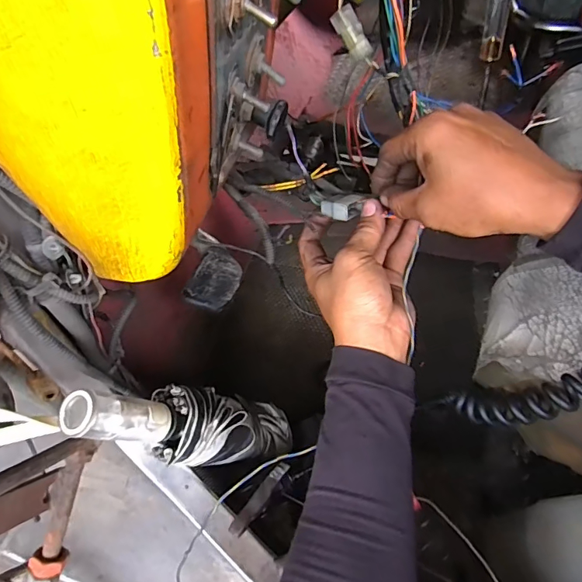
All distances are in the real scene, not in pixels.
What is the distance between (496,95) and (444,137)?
1170 mm

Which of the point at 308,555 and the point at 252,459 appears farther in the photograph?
the point at 252,459

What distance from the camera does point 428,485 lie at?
56.6 centimetres

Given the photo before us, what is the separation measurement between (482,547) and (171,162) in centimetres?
55.3

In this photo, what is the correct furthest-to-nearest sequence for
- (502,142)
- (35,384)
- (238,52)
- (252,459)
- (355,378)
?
1. (252,459)
2. (35,384)
3. (355,378)
4. (502,142)
5. (238,52)

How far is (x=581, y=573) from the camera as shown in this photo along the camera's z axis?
0.33 meters

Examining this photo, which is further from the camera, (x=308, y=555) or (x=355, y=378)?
(x=355, y=378)

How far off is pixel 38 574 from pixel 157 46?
1.519 feet

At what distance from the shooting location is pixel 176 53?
17.1 centimetres

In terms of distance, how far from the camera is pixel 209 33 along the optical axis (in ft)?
0.66

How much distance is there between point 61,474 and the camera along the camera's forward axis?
0.41 meters

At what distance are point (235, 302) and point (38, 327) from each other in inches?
18.91

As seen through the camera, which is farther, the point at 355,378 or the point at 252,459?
the point at 252,459

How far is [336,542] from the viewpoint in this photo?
0.27 meters

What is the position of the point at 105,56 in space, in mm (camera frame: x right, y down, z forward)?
(-73, -93, 172)

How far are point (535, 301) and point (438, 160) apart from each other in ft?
0.48

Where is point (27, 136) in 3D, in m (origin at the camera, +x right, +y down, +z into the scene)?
(-0.133, -0.078, 0.219)

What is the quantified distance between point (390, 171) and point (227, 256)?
308mm

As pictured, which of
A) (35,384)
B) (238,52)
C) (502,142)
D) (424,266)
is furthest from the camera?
(424,266)

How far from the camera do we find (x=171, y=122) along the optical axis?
0.19 meters

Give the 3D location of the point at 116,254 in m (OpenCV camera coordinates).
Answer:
(-0.115, -0.024, 0.287)

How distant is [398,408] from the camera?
1.001 ft

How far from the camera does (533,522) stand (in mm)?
397
